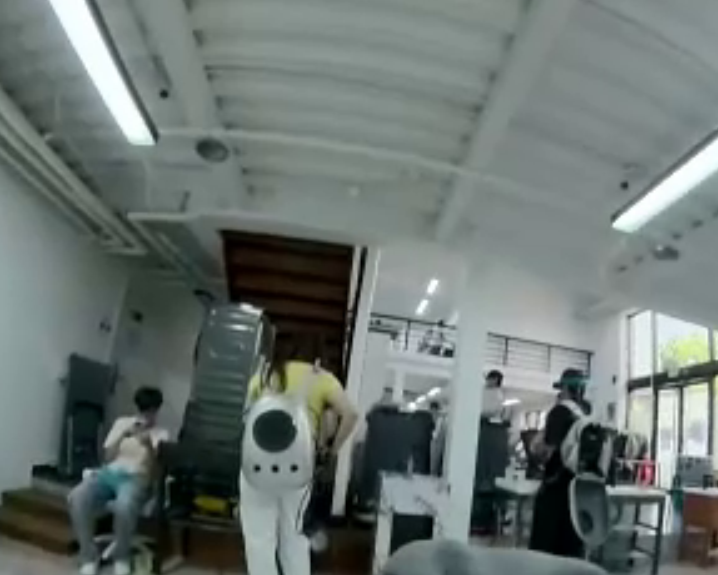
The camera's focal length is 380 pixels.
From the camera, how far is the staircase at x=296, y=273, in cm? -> about 400.3 cm
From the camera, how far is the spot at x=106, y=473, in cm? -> about 216.4 cm
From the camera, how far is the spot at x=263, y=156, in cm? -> about 293.3 cm
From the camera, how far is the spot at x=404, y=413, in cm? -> about 304.4 cm
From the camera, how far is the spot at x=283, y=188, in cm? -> about 330.2 cm
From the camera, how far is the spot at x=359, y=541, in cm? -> about 241.8 cm
